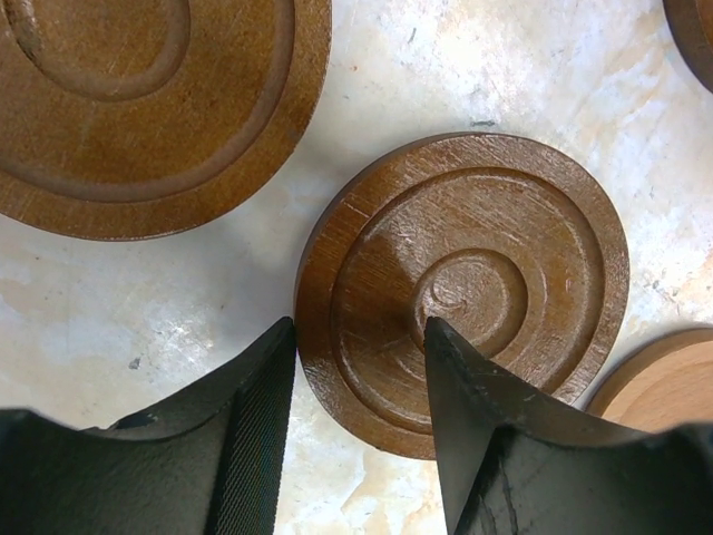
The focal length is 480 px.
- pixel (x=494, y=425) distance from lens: 71 mm
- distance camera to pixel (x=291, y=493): 174 mm
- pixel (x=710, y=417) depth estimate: 192 mm
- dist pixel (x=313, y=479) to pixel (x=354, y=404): 41 mm
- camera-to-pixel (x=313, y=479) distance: 174 mm
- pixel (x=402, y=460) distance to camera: 178 mm
